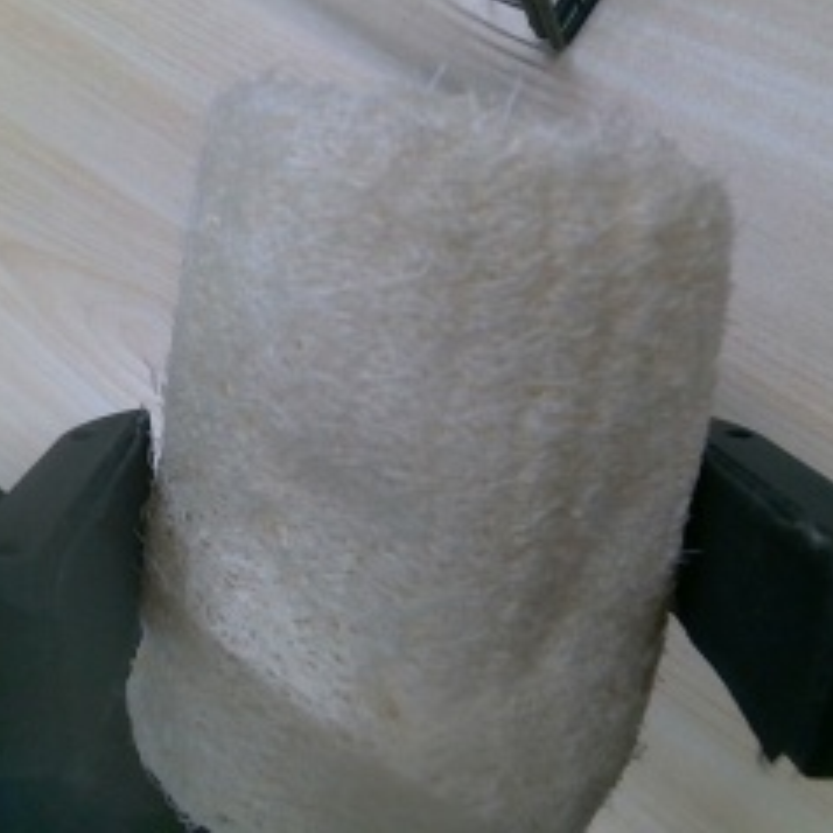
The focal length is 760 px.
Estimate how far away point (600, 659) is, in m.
0.076
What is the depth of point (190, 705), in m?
0.081
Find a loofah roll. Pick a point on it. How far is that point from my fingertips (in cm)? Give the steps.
Where the fingertips would meet: pixel (391, 456), depth ≈ 11.2 cm
Loofah roll: pixel (432, 467), depth ≈ 6.7 cm
Ahead = object depth - fingertip depth = 6.7 - 11.2 = -4.5 cm
Right of the fingertips ≈ 0.0 cm
Down from the fingertips ≈ -0.2 cm
Distance = √(ahead² + right² + down²) = √((-4.5)² + 0.0² + (-0.2)²) = 4.5 cm
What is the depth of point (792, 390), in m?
0.167
